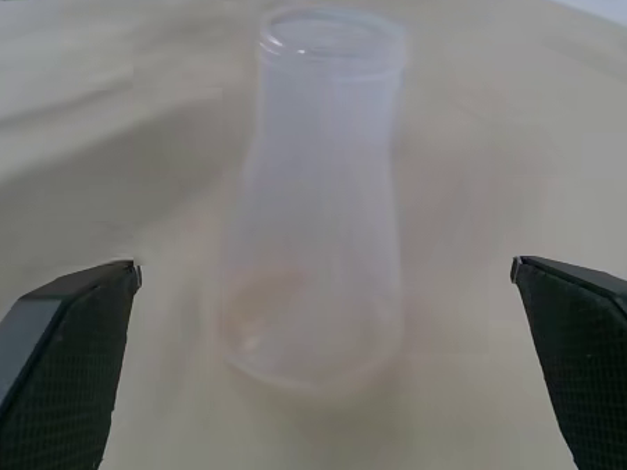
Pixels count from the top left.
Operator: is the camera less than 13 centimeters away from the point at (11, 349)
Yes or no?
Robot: yes
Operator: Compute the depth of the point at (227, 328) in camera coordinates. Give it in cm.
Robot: 23.1 centimeters
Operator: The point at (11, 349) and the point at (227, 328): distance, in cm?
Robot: 17.0 centimeters
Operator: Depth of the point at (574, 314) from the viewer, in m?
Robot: 0.082 meters
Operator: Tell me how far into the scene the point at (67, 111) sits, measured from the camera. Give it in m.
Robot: 0.390 meters
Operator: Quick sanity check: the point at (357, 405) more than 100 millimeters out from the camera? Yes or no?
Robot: yes
